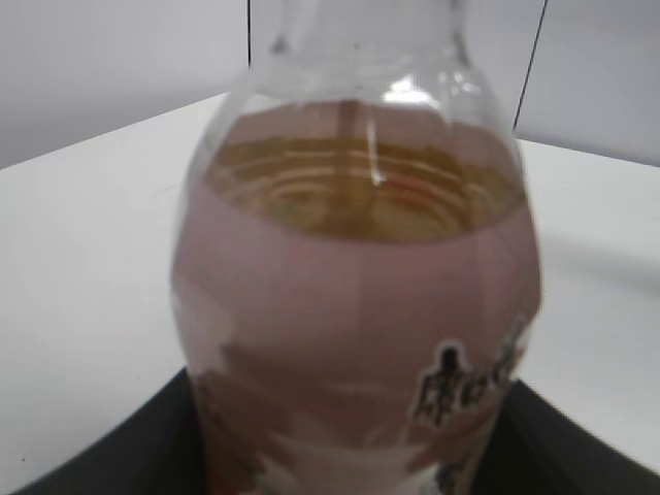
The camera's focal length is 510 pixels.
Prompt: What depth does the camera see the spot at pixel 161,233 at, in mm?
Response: 382mm

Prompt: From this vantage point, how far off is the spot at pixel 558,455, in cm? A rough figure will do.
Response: 7cm

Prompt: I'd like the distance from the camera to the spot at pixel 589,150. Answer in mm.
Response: 583mm

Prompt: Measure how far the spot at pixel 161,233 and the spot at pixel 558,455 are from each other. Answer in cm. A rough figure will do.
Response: 35cm

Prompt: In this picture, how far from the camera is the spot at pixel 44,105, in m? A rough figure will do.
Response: 0.54m

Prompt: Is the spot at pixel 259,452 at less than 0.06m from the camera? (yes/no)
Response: no

